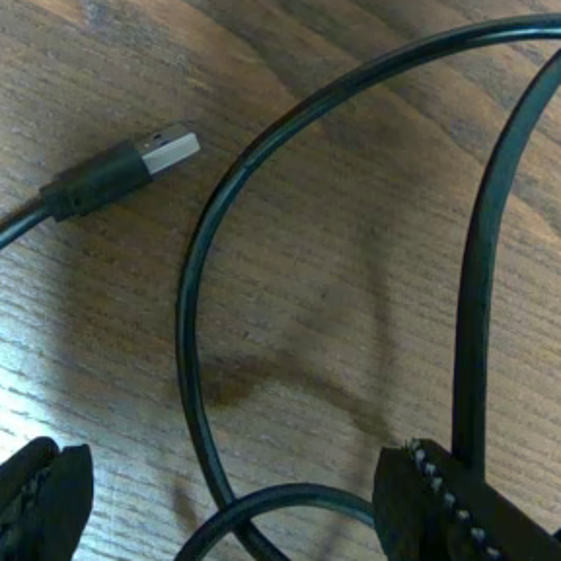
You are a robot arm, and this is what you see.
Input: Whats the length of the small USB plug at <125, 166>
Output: It's about 3.7 cm long.
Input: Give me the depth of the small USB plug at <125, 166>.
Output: Close to 14.1 cm.
